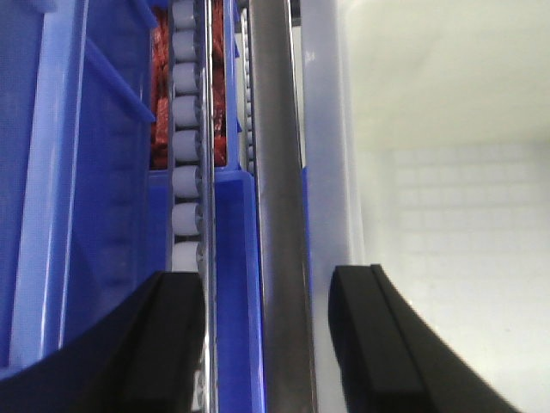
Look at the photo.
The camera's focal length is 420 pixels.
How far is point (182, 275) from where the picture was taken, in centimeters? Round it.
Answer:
11
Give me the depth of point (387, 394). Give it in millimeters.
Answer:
71
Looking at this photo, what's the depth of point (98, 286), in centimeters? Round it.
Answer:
28
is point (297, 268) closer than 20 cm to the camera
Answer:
no
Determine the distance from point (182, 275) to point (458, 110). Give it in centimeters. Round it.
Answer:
25
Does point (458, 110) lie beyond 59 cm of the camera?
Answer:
no
